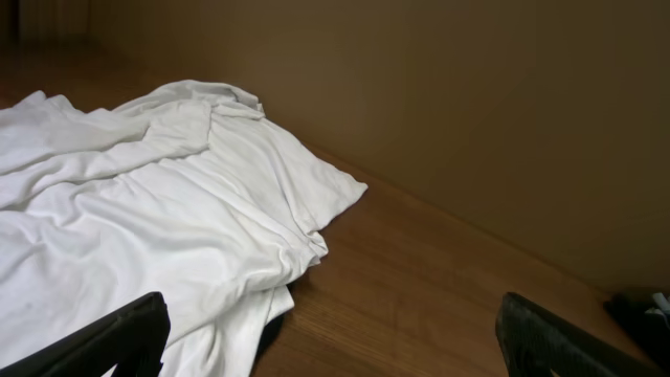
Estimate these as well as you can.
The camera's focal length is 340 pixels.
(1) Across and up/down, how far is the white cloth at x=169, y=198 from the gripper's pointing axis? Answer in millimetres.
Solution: Go 153 mm left and 73 mm down.
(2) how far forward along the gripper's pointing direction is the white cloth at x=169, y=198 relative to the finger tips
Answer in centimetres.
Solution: The white cloth at x=169, y=198 is 21 cm ahead.
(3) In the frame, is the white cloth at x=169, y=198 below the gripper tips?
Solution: No.
